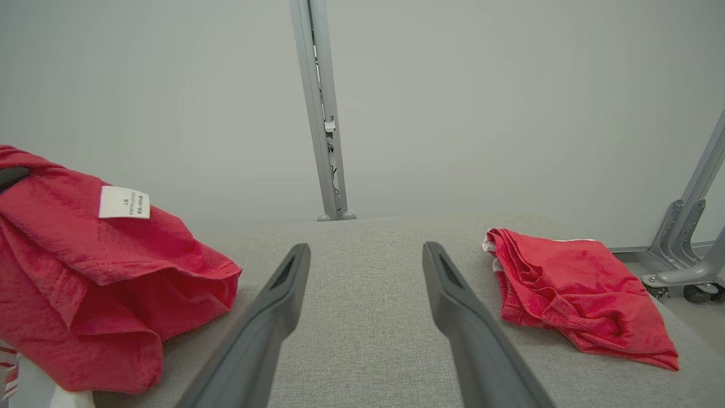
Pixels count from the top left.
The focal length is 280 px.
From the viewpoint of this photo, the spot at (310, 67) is 0.63 m away.
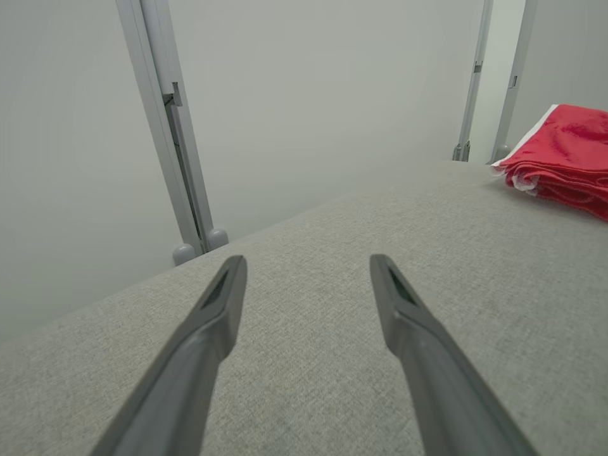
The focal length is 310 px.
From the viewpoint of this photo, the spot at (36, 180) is 0.41 m away.
